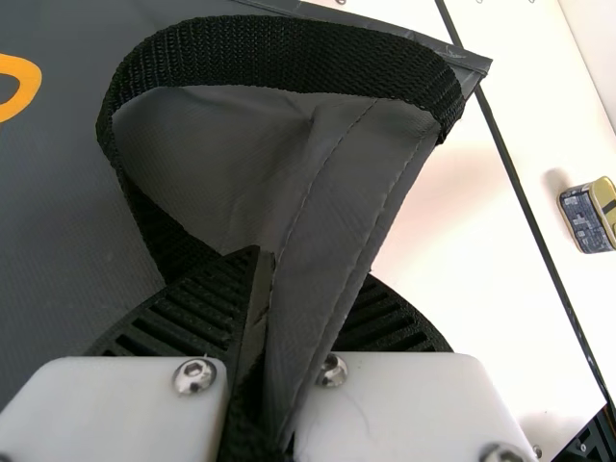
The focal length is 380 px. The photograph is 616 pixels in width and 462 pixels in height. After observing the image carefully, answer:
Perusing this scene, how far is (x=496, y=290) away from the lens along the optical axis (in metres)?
0.42

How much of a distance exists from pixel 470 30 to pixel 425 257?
34.3 centimetres

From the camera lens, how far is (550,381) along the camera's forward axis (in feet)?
1.37

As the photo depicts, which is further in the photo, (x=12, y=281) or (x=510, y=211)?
(x=510, y=211)

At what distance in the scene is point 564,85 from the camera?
582 millimetres

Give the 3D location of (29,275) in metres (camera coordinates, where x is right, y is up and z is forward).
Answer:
(-0.162, -0.029, 0.216)

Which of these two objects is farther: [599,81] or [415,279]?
[599,81]

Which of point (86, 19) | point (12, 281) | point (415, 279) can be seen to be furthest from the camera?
point (415, 279)

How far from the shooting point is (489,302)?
1.362 ft

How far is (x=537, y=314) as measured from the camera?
17.28 inches

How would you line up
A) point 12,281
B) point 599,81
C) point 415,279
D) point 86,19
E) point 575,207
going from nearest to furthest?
point 12,281
point 86,19
point 415,279
point 575,207
point 599,81

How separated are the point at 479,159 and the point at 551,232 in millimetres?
140

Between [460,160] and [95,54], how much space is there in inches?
15.14

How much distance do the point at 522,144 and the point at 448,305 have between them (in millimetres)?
265

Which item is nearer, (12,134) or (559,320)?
(12,134)

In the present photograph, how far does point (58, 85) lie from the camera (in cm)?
25.7

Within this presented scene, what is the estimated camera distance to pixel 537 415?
1.312ft

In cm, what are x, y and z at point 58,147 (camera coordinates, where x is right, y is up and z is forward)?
(-16.4, 5.1, 24.4)

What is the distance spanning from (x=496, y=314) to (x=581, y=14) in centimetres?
55.0

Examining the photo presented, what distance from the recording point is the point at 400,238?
38.7cm

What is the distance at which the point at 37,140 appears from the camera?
24.1cm

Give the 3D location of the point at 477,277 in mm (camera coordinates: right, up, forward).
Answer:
(189, -59, 417)

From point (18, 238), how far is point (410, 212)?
33.4 centimetres
